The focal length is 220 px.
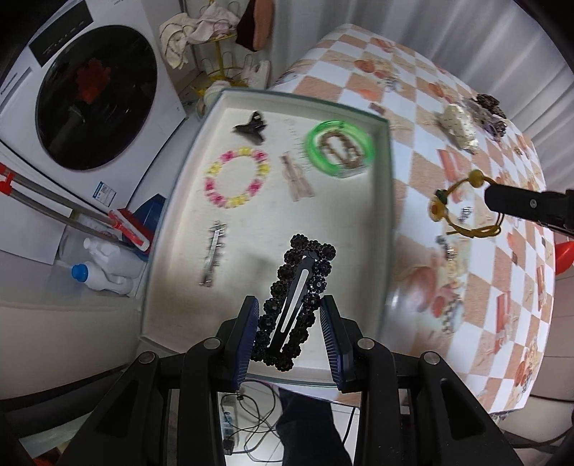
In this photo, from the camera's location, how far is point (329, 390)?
0.187 m

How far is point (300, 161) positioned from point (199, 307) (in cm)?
18.6

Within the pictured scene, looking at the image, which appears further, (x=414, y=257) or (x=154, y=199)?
(x=154, y=199)

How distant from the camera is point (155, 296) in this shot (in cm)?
18.1

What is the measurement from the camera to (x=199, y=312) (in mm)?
194

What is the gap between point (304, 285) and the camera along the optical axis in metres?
0.126

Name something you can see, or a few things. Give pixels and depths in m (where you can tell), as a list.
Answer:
- brown bead bracelet [339, 152]
- white tray [380, 251]: 0.201 m
- cream scrunchie [459, 124]: 0.241 m
- thin yellow cord bracelet [463, 206]
- big black hair clip [295, 301]: 0.126 m
- silver hair pin [213, 255]: 0.206 m

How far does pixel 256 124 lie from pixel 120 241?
27.08 inches

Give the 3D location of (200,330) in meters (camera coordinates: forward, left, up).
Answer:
(0.190, 0.087, -0.083)

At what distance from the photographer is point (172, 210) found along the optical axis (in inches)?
7.55

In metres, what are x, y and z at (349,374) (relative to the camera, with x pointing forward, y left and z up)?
(0.067, -0.021, -0.046)

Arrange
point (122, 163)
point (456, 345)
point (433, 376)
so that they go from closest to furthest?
1. point (433, 376)
2. point (456, 345)
3. point (122, 163)

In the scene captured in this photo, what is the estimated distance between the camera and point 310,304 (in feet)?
0.406

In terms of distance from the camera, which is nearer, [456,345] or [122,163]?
[456,345]

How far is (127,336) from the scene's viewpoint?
61.9cm

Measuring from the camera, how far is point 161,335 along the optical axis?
7.01 inches

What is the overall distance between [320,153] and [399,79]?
0.298 metres

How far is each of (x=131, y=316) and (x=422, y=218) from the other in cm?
89.8
